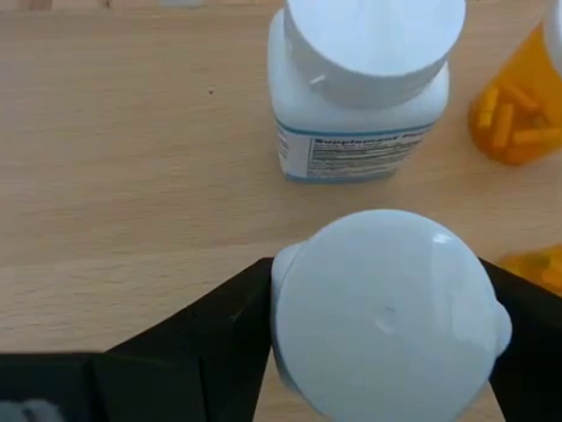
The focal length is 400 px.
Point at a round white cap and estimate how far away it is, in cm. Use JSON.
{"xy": [371, 31], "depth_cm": 7.8}
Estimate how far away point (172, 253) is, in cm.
14.6
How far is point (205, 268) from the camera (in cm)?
14.6
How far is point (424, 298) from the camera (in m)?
0.07
